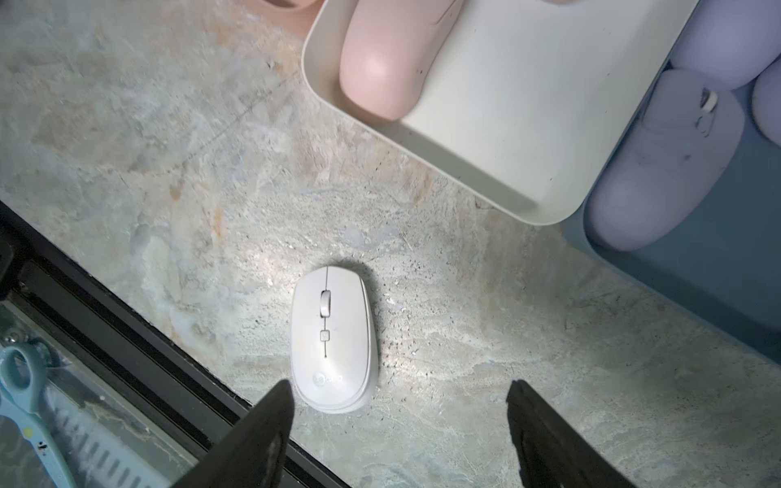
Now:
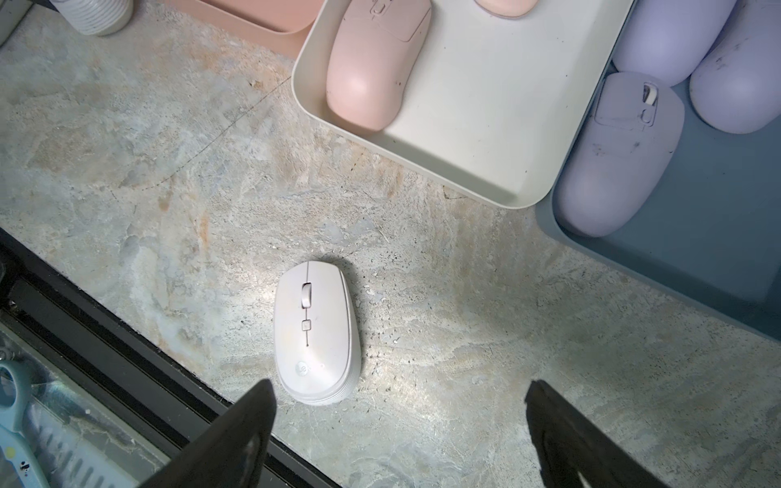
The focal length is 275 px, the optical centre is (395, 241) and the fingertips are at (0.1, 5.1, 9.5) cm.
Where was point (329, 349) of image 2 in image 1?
[347, 361]
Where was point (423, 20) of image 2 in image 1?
[454, 1]
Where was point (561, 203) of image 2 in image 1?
[592, 215]
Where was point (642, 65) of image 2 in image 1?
[703, 63]
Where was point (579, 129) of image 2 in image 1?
[623, 135]
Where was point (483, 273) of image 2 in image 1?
[511, 291]
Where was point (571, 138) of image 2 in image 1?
[612, 145]
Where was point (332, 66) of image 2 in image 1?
[347, 45]
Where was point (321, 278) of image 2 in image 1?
[341, 285]
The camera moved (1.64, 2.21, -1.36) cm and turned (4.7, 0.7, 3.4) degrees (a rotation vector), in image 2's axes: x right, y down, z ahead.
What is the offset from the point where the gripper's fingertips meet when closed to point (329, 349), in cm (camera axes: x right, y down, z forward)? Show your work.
Same point in image 1: (347, 361)
Lens distortion: small
Without the rotation = (347, 361) rotated by (-4.7, -0.7, -3.4) degrees = (350, 392)
Shift in y = 392 − 349 = 43 px
Pixels from centre = 392 − 241 = 151 px
Depth = (focal length × move down − pixels from centre × move ahead) ÷ shift = (275 × 2.21 − 151 × (-1.36)) ÷ 43 = (607.75 − (-205.36)) ÷ 43 = 813.11 ÷ 43 = 18.9 cm
Right of the camera ≈ -4.6 cm
Down from the camera ≈ 6.9 cm
From the fingertips = (right, down, depth) − fingertips = (-4.6, 6.9, 18.9) − (0.1, 5.1, 9.5) = (-4.7, 1.8, 9.4) cm
Would the fingertips close on that exact spot? no
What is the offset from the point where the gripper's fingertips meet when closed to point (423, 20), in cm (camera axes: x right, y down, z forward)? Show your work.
Same point in image 1: (454, 1)
Lens distortion: small
Without the rotation = (454, 1) rotated by (-4.7, -0.7, -3.4) degrees = (434, 36)
Shift in y = 36 − 20 = 16 px
Pixels from centre = 36 − 241 = -205 px
Depth = (focal length × move down − pixels from centre × move ahead) ÷ shift = (275 × 2.21 − (-205) × (-1.36)) ÷ 16 = (607.75 − 278.8) ÷ 16 = 328.95 ÷ 16 = 20.6 cm
Right of the camera ≈ 2.0 cm
Down from the camera ≈ -15.5 cm
From the fingertips = (right, down, depth) − fingertips = (2.0, -15.5, 20.6) − (0.1, 5.1, 9.5) = (1.9, -20.6, 11.1) cm
Would the fingertips close on that exact spot? no
